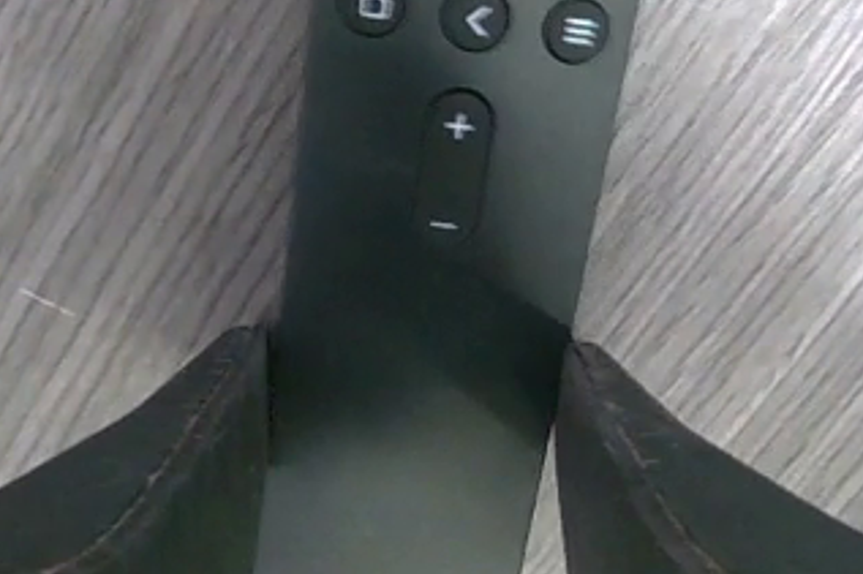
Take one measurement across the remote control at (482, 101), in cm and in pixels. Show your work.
Physical span ≈ 3.7 cm
Endpoints: (309, 79), (614, 119)
Span in the image = √((614 − 309)² + (119 − 79)²) = 308 px
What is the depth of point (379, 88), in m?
0.128
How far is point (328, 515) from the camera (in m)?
0.150
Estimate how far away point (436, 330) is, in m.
0.140
